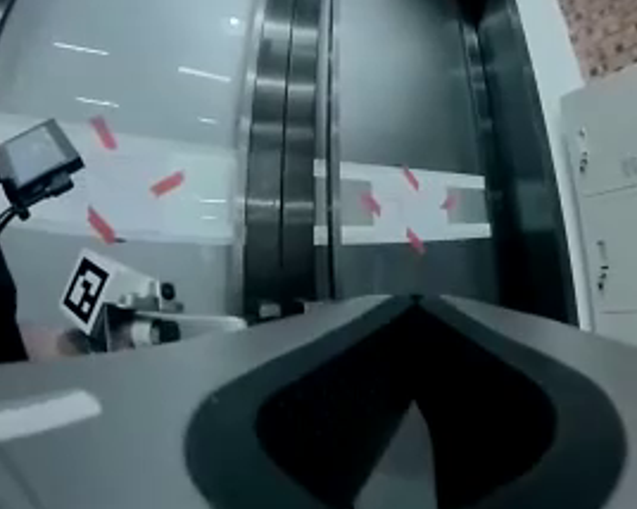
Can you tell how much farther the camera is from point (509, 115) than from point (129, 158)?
How much farther point (509, 115) is than point (129, 158) from the camera: 343 mm.

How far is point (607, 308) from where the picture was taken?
The depth at point (607, 308) is 1075 mm.

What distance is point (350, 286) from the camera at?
Point (350, 286) appears at a camera distance of 1052 mm.

